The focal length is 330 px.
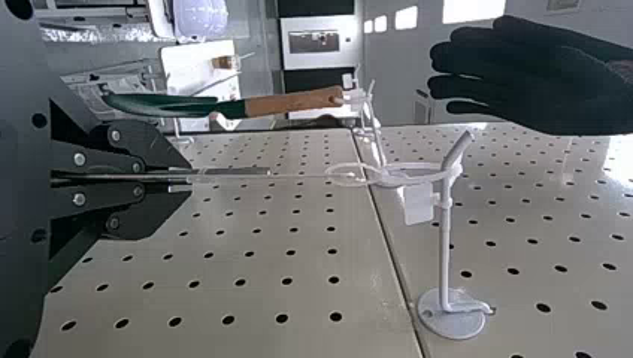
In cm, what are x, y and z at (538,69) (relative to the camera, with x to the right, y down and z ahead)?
(17.2, -8.6, 25.5)

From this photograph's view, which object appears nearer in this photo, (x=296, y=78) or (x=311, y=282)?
(x=311, y=282)

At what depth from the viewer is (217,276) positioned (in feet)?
0.676

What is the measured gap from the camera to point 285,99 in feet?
0.951

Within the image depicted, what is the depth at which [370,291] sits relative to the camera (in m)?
0.189

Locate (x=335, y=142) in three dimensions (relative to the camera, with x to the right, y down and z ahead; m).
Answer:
(0.019, -0.050, 0.459)

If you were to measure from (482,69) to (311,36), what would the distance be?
4.772 meters

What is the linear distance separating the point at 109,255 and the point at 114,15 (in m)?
1.602

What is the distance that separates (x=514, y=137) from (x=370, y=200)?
0.267 metres

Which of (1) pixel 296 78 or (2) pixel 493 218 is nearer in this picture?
(2) pixel 493 218

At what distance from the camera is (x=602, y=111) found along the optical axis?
263mm

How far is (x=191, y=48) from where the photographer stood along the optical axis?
1.610 meters

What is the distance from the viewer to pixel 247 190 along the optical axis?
1.057ft

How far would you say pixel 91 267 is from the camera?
0.219 metres

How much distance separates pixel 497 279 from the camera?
19.1 centimetres

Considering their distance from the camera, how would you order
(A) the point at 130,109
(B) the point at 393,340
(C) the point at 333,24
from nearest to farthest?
(B) the point at 393,340 < (A) the point at 130,109 < (C) the point at 333,24

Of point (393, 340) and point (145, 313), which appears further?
point (145, 313)

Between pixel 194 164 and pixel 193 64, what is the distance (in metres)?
1.430

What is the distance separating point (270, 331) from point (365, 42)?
15.800 feet

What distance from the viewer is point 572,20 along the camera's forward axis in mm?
1715

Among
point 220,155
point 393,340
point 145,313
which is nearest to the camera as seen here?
point 393,340

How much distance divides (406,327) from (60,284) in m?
0.214

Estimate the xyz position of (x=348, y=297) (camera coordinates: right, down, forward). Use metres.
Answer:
(0.015, 0.069, 0.185)
